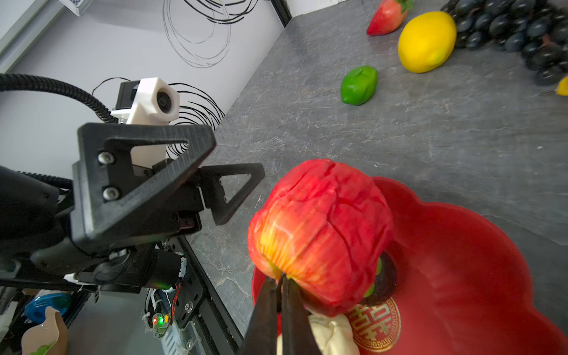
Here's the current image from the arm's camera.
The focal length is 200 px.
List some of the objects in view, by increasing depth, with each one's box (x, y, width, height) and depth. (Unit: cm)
red plastic plate: [346, 177, 222, 178]; 17.1 cm
yellow lemon: [398, 12, 59, 61]; 27.1 cm
green lime: [340, 66, 38, 39]; 31.9 cm

